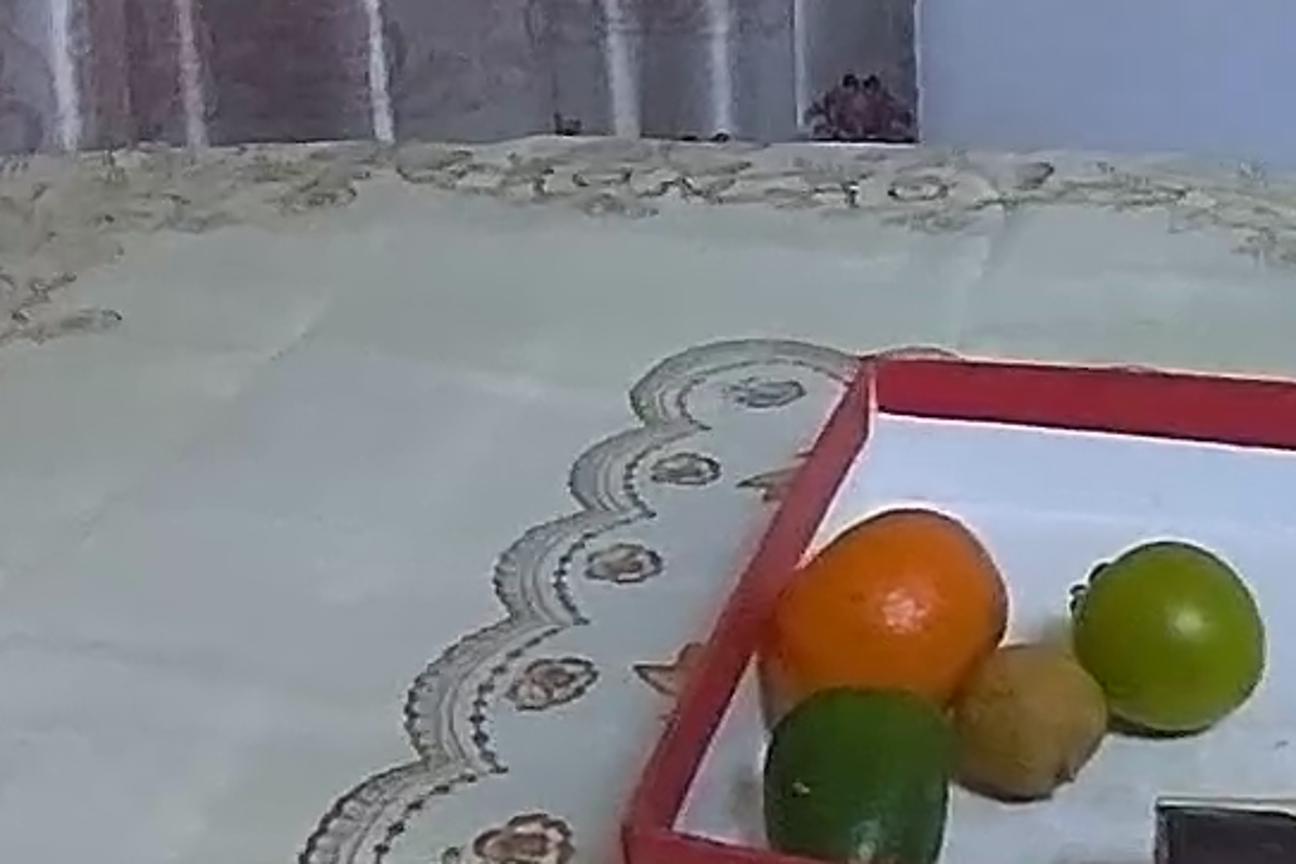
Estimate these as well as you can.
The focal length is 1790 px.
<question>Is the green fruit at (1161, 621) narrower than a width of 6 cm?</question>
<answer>yes</answer>
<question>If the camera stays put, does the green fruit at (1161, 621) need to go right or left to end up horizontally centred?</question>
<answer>left</answer>
